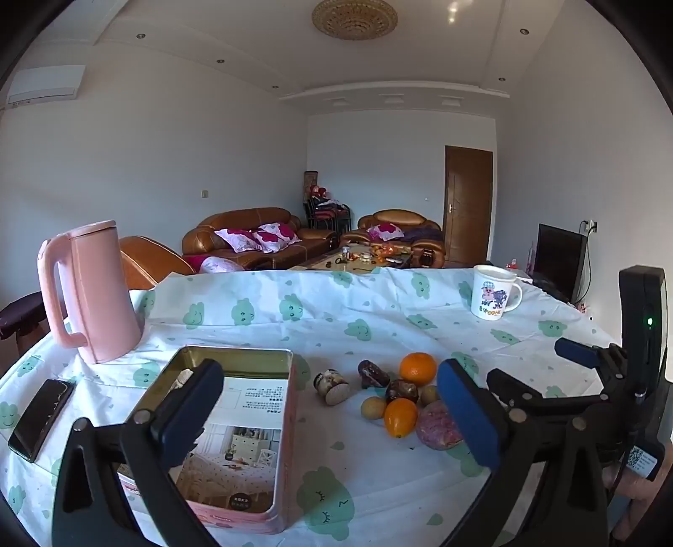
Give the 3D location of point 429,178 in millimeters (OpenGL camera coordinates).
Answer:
(1721, 1874, -3891)

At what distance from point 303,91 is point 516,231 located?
3891 millimetres

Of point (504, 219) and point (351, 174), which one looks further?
point (351, 174)

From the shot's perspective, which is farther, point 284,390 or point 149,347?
point 149,347

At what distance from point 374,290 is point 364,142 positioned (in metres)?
4.50

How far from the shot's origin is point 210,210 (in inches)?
108.78

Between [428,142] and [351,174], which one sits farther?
[351,174]

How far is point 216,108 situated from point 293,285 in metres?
3.26

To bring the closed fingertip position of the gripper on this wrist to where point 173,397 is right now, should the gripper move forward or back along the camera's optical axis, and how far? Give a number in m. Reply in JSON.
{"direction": "back", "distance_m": 0.056}

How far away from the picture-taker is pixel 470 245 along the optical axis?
394.6 centimetres

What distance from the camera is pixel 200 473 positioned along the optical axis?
164mm

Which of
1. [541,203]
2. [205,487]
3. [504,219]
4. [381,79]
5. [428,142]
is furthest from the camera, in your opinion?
[428,142]

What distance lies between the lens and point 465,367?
0.31 m

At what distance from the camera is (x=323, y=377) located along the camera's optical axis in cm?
27.3

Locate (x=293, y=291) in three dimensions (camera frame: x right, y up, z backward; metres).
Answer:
(-0.069, -0.007, -0.502)

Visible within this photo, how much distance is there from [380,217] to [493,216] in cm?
202.7

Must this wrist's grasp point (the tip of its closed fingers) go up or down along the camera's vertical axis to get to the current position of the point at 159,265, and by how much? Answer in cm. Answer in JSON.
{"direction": "up", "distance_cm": 15.0}

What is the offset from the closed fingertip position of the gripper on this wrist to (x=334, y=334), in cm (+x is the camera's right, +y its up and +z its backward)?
(0.9, -4.2, -28.8)

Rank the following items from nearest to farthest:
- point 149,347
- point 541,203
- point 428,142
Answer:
point 149,347, point 541,203, point 428,142

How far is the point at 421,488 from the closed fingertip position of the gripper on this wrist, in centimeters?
15.9

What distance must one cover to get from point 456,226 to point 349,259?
2.78m

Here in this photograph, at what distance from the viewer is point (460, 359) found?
321 millimetres

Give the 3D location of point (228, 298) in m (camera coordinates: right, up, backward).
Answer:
(-0.196, -0.020, -0.474)

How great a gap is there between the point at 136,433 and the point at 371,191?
469.1cm

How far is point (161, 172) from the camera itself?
6.656ft

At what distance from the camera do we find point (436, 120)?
3.51 meters

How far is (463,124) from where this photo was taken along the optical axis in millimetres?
3350
